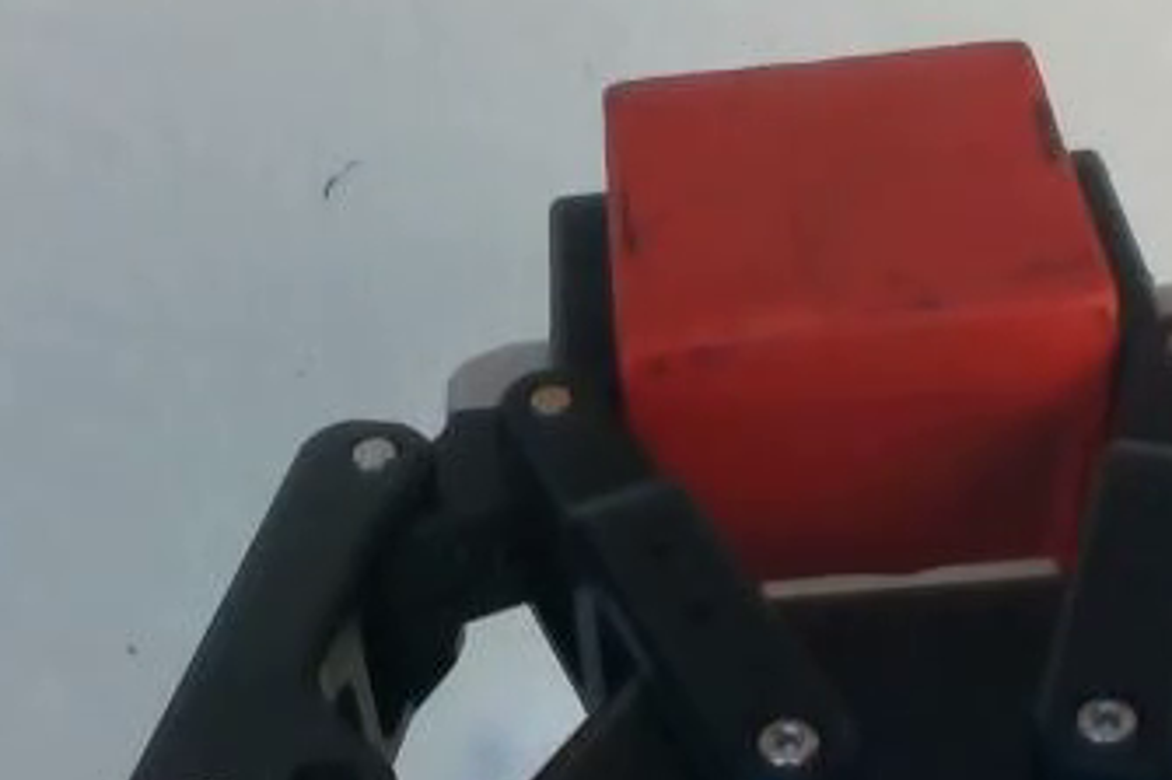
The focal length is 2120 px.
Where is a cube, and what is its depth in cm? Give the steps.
Location: (855, 313)
Opposite edges: (618, 341), (1116, 298)
Size in pixels = √((1116 - 618)² + (341 - 298)²) = 500 px
Actual size ≈ 4.1 cm
Depth = focal length × actual size / size in pixels = 2120 × 4.1 / 500 = 17.4 cm
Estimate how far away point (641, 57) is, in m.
0.55
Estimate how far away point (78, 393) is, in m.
0.64
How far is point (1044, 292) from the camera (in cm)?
17.6
